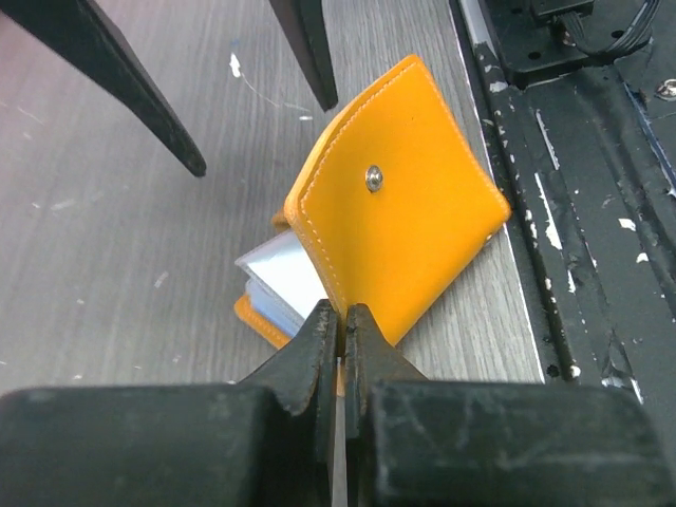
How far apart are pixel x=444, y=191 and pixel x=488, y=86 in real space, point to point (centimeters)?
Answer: 10.7 centimetres
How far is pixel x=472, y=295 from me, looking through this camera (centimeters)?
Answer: 18.8 centimetres
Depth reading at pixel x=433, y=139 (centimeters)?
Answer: 16.8 centimetres
